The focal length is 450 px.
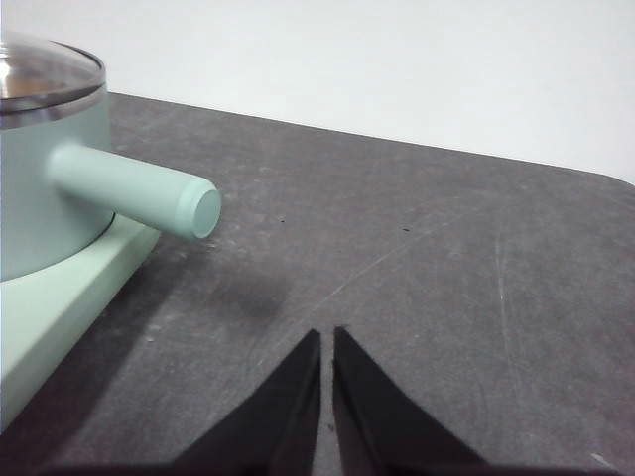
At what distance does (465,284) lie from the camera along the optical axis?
392mm

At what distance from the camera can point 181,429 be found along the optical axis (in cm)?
23.7

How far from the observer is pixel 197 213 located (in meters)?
0.21

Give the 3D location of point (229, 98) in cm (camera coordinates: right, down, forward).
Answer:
(-15.2, -21.8, 71.0)

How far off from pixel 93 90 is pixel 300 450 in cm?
22.9

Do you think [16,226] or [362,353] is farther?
[16,226]

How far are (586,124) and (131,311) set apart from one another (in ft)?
2.21

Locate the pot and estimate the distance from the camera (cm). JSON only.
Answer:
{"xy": [40, 189], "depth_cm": 22.3}

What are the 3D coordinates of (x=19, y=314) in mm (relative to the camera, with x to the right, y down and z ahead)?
(-146, 37, 214)

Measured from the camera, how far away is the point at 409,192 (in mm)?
545

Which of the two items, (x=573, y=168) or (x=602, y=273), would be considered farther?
(x=573, y=168)

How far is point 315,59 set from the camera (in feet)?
2.19

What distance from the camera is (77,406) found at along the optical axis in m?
0.24

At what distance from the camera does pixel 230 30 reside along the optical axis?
658 millimetres

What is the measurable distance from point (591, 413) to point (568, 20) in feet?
1.76

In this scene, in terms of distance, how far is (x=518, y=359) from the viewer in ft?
1.05

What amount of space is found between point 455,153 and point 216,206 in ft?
1.82

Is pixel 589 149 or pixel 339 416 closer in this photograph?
pixel 339 416
